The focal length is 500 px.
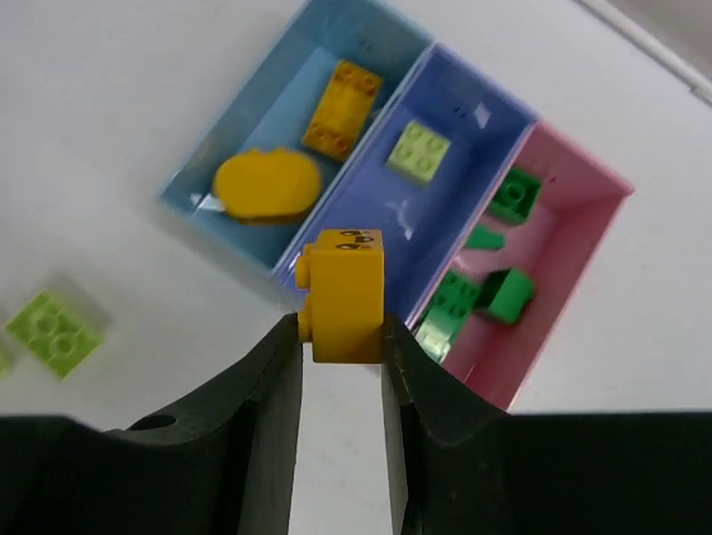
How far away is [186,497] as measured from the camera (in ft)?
0.18

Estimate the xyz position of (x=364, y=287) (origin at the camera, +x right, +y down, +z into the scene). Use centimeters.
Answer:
(0.2, 0.5, 13.7)

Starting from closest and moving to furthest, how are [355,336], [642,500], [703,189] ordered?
[642,500]
[355,336]
[703,189]

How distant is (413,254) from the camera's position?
344 millimetres

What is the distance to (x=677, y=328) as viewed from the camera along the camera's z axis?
0.38m

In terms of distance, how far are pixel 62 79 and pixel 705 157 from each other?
47.9 centimetres

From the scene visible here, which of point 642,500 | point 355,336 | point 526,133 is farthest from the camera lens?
point 526,133

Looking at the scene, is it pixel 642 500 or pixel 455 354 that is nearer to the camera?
pixel 642 500

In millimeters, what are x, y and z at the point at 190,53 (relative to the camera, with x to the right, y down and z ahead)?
(-113, -146, 340)

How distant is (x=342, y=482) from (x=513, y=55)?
13.08 inches

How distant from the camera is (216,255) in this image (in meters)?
0.33

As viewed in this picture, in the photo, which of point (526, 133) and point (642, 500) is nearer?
point (642, 500)

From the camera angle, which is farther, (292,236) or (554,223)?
(554,223)

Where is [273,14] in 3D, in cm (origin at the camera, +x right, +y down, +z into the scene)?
(-5.9, -17.9, 35.1)

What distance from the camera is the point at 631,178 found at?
38.2 centimetres

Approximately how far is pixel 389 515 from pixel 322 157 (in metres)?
0.24

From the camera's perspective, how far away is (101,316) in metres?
0.32

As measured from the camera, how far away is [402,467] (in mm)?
72

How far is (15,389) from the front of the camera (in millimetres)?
306

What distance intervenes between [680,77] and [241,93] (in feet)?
1.18

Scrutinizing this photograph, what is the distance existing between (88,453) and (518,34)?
418 mm

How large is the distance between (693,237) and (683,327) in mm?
71

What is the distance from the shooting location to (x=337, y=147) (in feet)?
1.06
